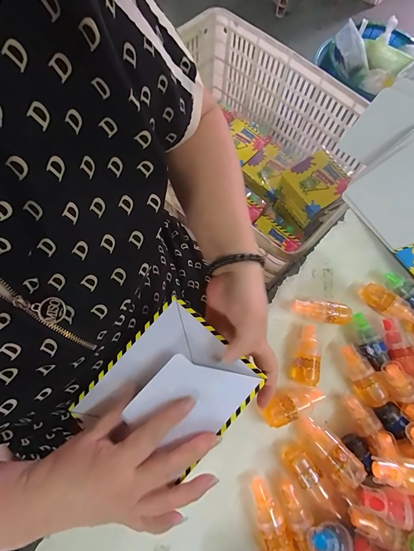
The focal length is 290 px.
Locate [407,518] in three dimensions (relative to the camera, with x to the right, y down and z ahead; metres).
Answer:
(0.194, 0.235, 0.280)

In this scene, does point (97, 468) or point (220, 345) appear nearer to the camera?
point (97, 468)

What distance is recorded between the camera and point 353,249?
1.485 ft

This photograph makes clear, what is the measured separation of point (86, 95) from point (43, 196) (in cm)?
6.9

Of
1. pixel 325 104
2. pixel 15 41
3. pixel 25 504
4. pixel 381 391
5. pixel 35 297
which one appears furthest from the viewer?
pixel 325 104

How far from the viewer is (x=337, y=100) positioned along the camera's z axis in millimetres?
665

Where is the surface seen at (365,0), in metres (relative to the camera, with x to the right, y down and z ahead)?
(0.885, -1.533, 1.577)

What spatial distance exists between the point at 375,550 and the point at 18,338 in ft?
1.29

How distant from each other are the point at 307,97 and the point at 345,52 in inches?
12.47

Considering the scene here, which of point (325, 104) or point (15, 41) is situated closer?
point (15, 41)

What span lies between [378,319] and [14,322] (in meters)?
0.44

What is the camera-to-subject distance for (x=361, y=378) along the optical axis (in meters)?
0.37

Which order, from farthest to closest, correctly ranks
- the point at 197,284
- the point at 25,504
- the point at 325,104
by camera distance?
the point at 325,104
the point at 197,284
the point at 25,504

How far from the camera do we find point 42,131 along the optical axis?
0.539 ft

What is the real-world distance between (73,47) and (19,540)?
1.179ft

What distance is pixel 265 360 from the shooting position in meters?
0.31

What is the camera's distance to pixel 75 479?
0.24m

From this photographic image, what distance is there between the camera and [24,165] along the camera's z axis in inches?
6.35

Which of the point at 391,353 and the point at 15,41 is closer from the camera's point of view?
the point at 15,41

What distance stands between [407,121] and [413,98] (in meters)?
0.05

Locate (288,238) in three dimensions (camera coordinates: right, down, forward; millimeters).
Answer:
(214, -98, 751)

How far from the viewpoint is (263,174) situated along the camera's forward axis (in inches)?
31.44

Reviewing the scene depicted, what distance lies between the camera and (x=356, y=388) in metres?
0.38
